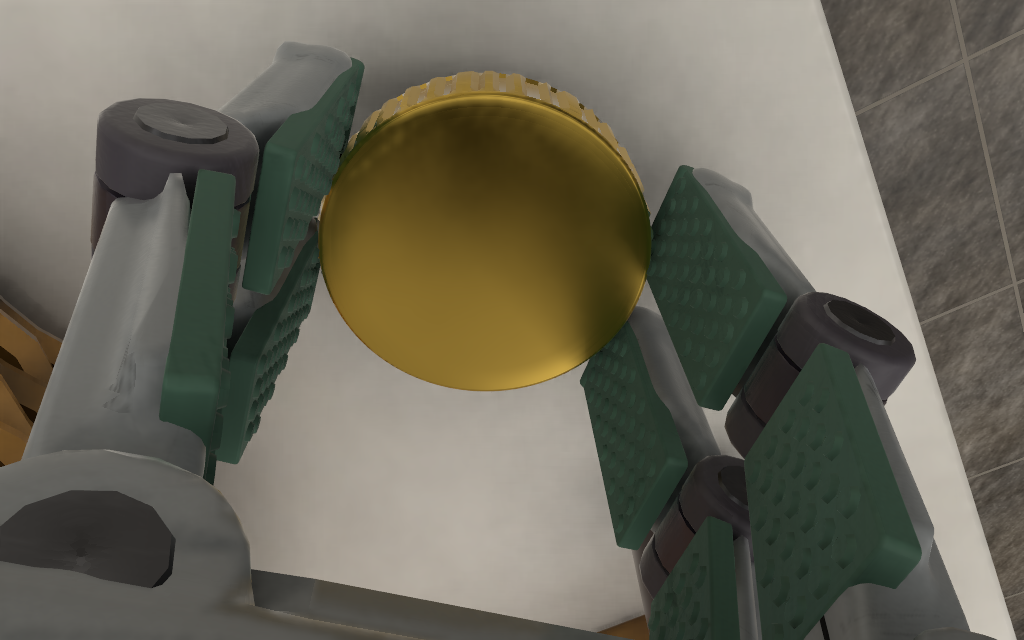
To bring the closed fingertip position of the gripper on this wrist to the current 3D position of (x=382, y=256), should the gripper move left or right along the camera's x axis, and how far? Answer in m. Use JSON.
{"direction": "left", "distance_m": 0.018}

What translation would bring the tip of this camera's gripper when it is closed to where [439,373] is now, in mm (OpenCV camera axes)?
(-10, 17, 19)

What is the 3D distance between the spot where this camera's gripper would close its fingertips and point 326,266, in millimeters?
29

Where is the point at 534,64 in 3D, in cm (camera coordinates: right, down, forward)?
(0.4, -4.9, 14.5)

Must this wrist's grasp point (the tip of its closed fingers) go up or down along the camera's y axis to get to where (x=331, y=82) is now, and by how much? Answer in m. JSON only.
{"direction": "up", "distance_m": 0.028}

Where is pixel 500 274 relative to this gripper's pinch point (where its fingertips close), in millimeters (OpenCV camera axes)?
(3, -2, 7)

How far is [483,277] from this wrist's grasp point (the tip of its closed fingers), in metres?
0.008

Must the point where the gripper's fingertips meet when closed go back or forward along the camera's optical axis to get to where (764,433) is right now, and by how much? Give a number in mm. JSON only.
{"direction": "back", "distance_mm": 33}

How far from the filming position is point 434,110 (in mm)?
120

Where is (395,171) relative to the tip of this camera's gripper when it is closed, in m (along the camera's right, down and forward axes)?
(-0.015, -0.018, -0.003)

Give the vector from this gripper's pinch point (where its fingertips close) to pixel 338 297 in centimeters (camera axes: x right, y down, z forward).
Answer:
(-2.7, 0.2, 0.9)

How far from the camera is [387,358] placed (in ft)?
0.477

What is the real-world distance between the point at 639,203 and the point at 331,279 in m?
0.056

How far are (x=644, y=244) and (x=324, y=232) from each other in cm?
5.6

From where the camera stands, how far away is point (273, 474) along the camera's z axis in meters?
0.198

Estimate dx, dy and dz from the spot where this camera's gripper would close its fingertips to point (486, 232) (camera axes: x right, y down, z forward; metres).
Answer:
(0.000, -0.009, 0.003)

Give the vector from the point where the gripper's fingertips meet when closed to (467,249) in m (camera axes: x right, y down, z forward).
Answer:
(-0.003, -0.006, 0.005)

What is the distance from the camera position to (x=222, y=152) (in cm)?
7.8

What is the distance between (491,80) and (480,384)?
0.189 feet

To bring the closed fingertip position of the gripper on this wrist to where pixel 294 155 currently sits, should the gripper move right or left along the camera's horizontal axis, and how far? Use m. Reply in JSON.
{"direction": "left", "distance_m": 0.020}
